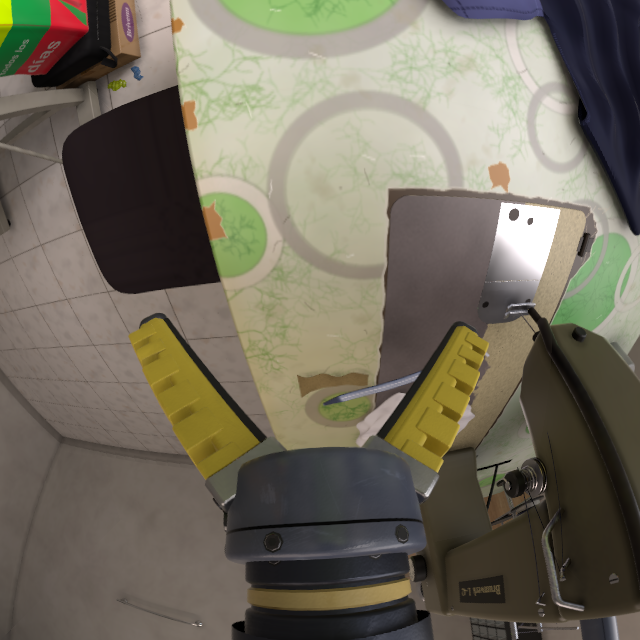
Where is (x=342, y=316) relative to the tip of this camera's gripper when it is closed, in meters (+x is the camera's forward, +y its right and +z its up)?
(0.098, 0.020, 0.009)

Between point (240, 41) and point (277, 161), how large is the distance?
7.6cm

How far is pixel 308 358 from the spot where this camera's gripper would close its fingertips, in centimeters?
12.8

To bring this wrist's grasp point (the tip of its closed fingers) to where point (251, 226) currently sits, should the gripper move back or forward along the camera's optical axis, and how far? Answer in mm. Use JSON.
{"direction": "forward", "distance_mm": 51}

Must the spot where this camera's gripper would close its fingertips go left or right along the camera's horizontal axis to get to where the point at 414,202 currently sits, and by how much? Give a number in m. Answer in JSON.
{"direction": "right", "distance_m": 0.061}

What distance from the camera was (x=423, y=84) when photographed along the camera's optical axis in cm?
12.0

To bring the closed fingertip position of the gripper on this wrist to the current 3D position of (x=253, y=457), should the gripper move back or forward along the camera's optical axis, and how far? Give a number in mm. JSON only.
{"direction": "back", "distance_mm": 56}

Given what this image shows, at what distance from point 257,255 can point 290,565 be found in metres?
0.173

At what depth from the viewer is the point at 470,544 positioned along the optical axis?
0.213m

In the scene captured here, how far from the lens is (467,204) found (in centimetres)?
16.5

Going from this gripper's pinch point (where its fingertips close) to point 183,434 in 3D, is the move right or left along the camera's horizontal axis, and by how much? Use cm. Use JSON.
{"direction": "left", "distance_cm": 3.4}

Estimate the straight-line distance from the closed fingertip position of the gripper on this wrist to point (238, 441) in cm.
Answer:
6.0

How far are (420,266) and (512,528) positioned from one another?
0.696 ft

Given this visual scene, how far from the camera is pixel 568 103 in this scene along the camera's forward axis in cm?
11.0

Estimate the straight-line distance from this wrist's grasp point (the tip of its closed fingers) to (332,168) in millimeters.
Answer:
98

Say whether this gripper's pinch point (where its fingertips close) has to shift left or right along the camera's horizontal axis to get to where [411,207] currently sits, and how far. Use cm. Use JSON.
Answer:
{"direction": "right", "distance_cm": 5.9}

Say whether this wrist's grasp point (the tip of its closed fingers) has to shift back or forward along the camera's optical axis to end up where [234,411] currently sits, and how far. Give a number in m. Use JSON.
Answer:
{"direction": "back", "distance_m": 0.042}

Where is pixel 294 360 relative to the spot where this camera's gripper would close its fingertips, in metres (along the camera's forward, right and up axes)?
(0.126, -0.019, -0.028)

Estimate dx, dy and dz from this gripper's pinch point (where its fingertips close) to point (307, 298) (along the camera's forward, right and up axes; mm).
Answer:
(87, -6, 22)

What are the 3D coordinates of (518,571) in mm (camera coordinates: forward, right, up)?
(121, 142, -179)
